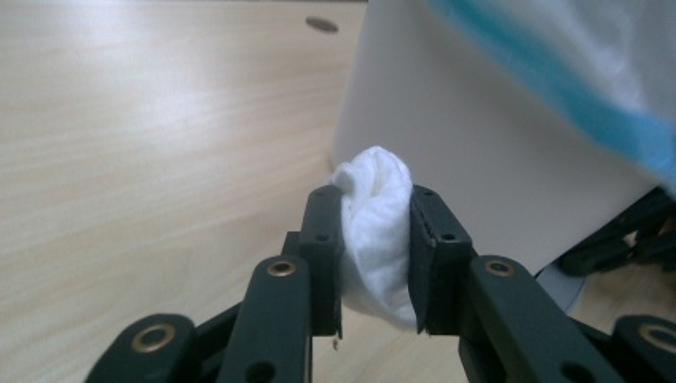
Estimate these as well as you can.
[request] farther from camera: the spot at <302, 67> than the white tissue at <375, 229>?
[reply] Yes
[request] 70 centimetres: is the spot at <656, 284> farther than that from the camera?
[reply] No
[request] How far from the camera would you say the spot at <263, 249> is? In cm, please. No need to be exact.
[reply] It's about 21 centimetres away.
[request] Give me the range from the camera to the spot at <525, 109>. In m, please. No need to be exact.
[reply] Maybe 0.15 metres.
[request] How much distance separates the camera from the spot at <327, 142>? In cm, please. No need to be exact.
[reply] It's about 31 centimetres away.
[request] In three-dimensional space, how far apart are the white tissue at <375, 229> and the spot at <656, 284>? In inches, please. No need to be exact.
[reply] Roughly 13 inches.
